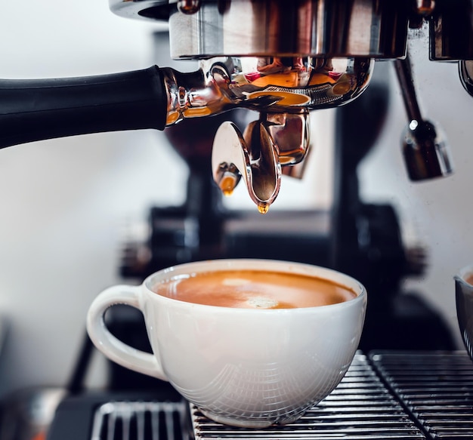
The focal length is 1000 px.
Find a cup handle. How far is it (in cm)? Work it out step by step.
Pixel: (112, 340)
Opposite edges: (100, 293), (162, 380)
Size in pixels = √((162 − 100)² + (380 − 293)²) = 107 px
Actual size ≈ 4.5 cm
Distance = focal length × actual size / size in pixels = 1000 × 4.5 / 107 = 42.1 cm
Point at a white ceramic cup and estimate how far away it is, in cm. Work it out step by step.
Pixel: (239, 345)
Opposite edges: (89, 331), (352, 356)
Size in pixels = √((352 − 89)² + (356 − 331)²) = 264 px
Actual size ≈ 10.3 cm
Distance = focal length × actual size / size in pixels = 1000 × 10.3 / 264 = 39.0 cm
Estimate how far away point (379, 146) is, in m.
0.515
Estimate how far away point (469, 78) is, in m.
0.393
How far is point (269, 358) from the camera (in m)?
0.383
